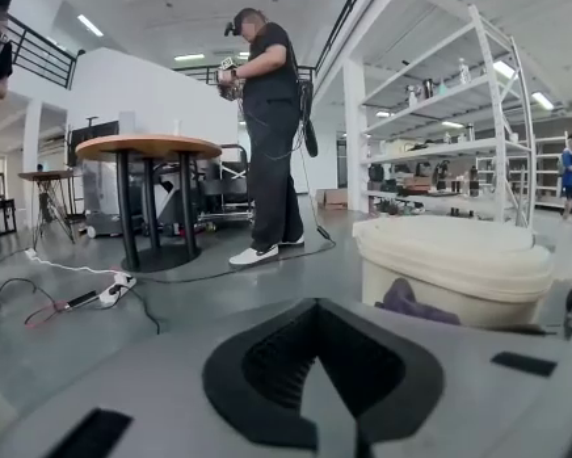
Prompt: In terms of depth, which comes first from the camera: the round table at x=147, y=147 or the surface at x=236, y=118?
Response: the round table at x=147, y=147

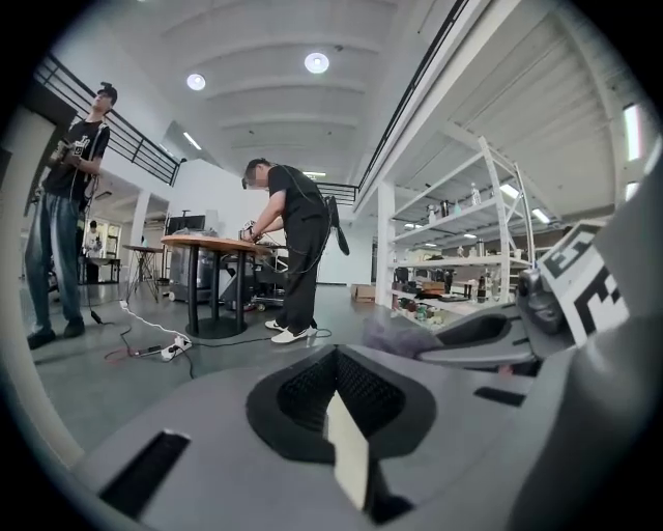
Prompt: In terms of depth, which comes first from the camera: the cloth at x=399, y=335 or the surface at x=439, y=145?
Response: the cloth at x=399, y=335

